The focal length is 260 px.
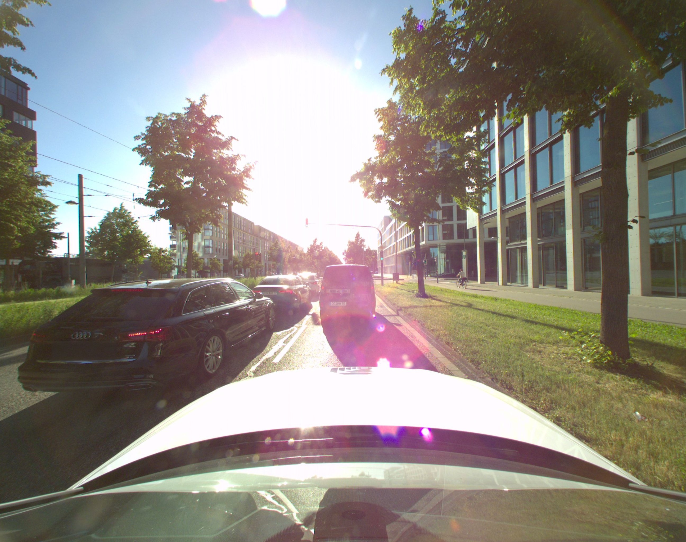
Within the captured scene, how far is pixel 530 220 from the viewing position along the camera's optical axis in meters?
20.4

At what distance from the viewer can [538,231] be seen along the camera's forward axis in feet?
80.3

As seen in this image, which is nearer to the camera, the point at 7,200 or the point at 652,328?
the point at 652,328

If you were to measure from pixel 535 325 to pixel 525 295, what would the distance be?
1020 centimetres

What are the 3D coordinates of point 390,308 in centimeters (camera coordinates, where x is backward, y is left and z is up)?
(-1082, -181, -160)

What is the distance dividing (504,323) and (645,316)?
5.23 m

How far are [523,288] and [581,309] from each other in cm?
1113

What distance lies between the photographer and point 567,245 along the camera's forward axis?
16903 mm

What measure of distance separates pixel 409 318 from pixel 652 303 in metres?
10.7

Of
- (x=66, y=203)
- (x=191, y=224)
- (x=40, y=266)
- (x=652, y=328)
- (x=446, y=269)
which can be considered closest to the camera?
(x=652, y=328)

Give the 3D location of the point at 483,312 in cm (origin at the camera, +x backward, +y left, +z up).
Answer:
(-829, -437, -138)

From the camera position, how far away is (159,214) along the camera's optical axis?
1261 centimetres

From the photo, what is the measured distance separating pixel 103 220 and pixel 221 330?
42.8 metres

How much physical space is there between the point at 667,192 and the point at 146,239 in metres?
37.1

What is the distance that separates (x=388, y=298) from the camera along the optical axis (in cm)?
1274

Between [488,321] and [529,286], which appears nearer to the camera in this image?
[488,321]

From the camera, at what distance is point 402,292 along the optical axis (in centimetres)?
1606

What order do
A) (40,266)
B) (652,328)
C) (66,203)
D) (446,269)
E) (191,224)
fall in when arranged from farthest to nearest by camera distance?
(446,269)
(40,266)
(66,203)
(191,224)
(652,328)

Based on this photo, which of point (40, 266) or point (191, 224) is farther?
point (40, 266)

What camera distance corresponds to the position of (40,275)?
2785cm

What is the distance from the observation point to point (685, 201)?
12.8 m

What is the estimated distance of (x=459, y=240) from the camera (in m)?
47.7

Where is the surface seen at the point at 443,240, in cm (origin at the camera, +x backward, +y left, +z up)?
(-4831, -1809, 540)
